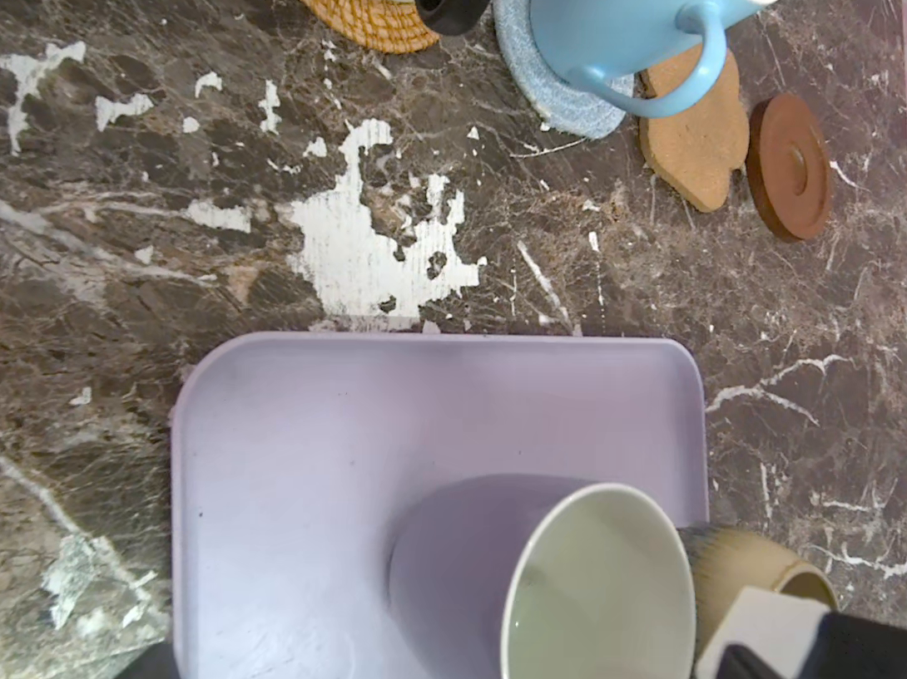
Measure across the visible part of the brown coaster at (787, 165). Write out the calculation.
Real size: about 10.7 cm
Opposite edges: (780, 95), (796, 239)
Apparent size = sqrt((796 - 780)^2 + (239 - 95)^2) = 145 px
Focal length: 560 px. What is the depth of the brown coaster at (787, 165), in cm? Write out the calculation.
Distance from the camera = focal length * real size / apparent size = 560 * 10.7 / 145 = 41.3 cm
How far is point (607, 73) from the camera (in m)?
0.30
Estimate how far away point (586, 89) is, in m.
0.30
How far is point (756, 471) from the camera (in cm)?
40.9
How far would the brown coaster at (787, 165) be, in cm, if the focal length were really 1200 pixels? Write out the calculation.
Distance from the camera = focal length * real size / apparent size = 1200 * 10.7 / 145 = 88.6 cm
